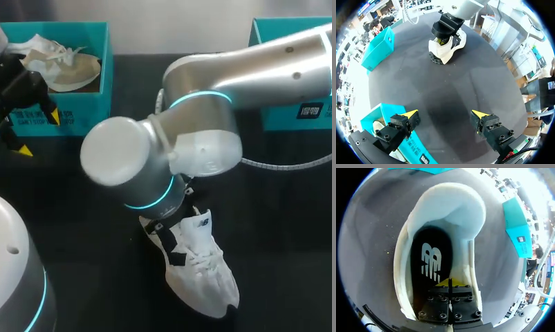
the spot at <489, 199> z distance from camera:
10.0 inches
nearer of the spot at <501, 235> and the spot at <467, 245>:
the spot at <467, 245>
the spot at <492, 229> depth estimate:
8.9 inches
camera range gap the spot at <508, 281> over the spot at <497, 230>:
1.6 inches
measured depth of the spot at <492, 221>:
9.2 inches
